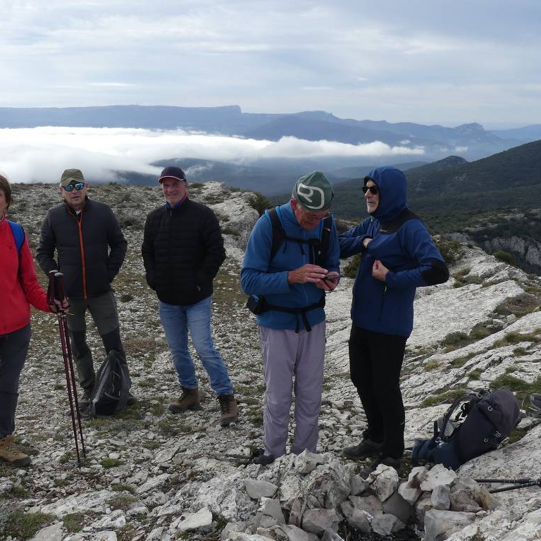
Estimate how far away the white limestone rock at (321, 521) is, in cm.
349.4
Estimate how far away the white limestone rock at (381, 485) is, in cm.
380.5
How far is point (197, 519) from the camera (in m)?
3.748
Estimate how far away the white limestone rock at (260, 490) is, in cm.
387.5
